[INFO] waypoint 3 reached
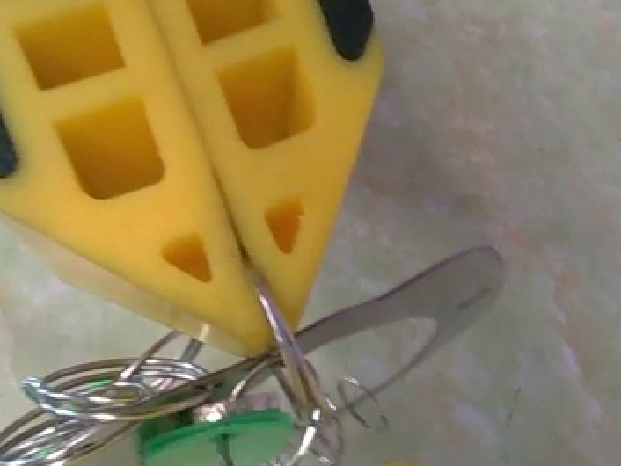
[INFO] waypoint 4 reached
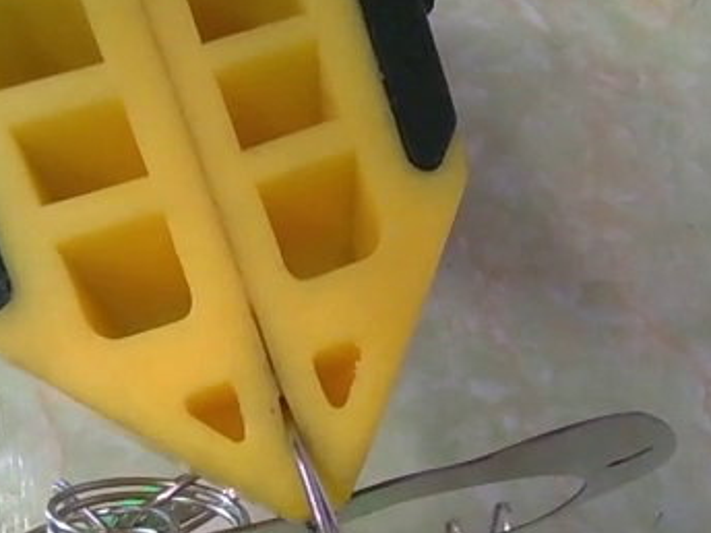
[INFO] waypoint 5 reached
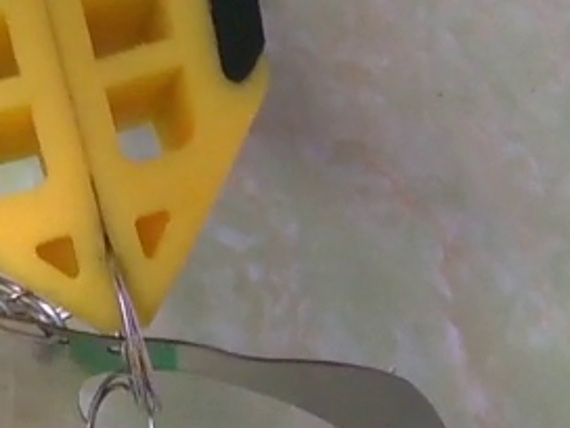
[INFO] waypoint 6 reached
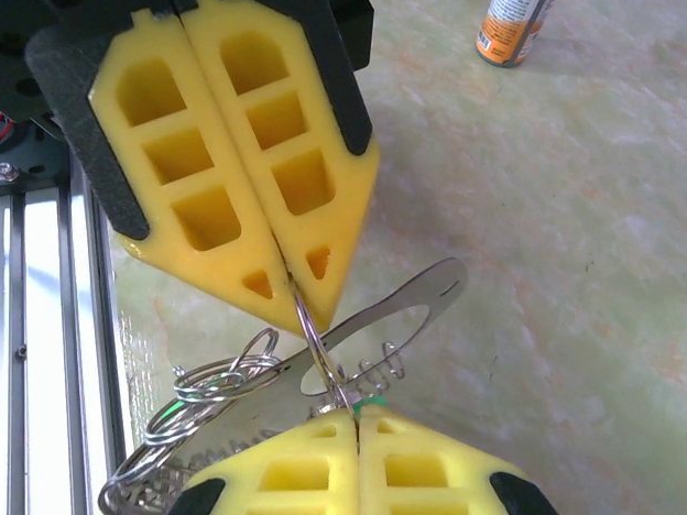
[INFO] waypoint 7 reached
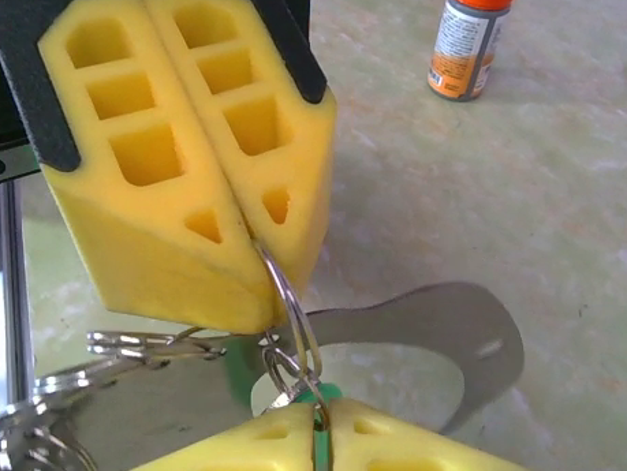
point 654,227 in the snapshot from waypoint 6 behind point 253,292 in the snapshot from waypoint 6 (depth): 26.7 cm.
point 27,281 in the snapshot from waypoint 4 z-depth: 7.3 cm.
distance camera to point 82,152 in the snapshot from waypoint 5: 9.6 cm.
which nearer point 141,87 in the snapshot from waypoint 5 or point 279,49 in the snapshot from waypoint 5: Point 141,87 in the snapshot from waypoint 5.
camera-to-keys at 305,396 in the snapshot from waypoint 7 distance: 9.5 cm.
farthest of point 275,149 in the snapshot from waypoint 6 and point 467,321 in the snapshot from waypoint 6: Point 467,321 in the snapshot from waypoint 6.
